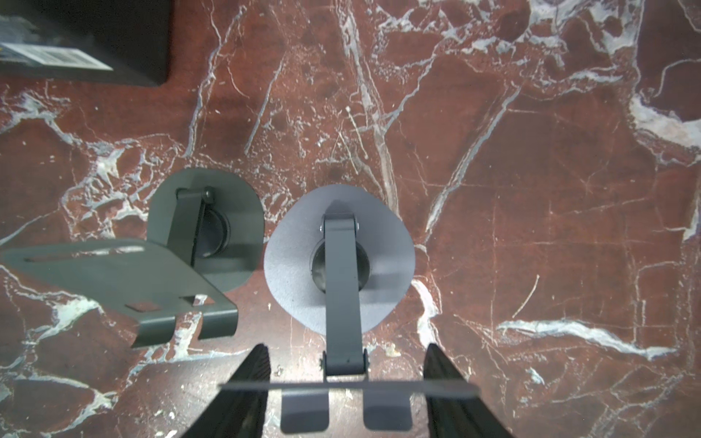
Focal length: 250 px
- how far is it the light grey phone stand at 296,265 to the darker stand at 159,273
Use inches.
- 2.5 inches
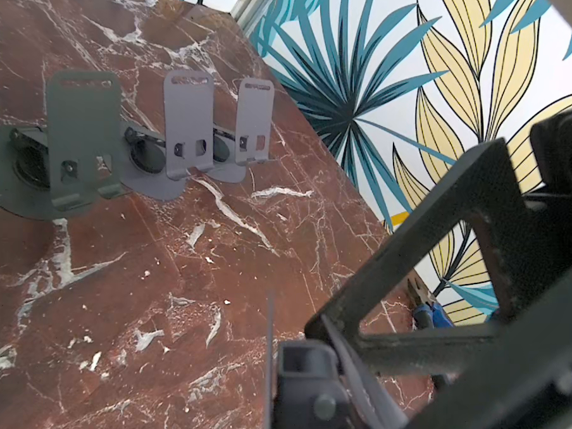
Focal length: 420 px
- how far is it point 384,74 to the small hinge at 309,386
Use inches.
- 26.2 inches
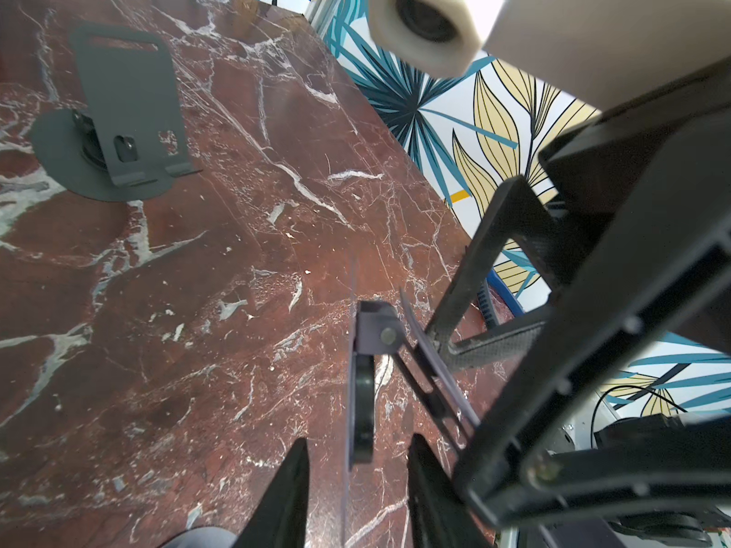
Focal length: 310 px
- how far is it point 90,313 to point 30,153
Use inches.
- 4.6 inches
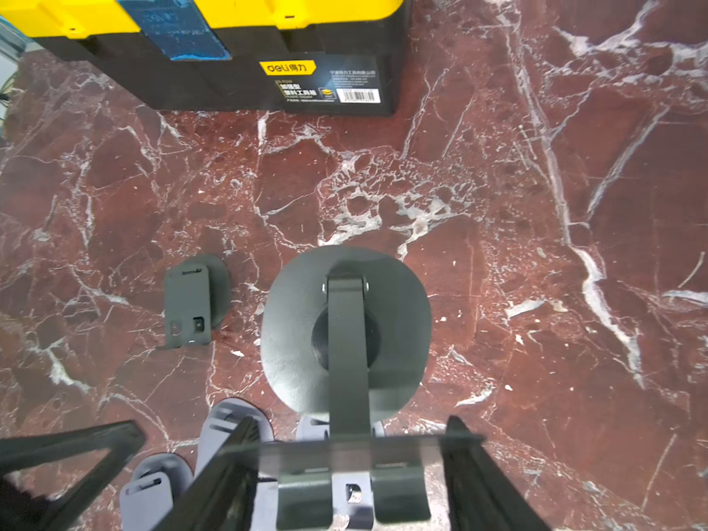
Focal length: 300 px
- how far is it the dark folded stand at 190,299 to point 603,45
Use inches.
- 19.0 inches
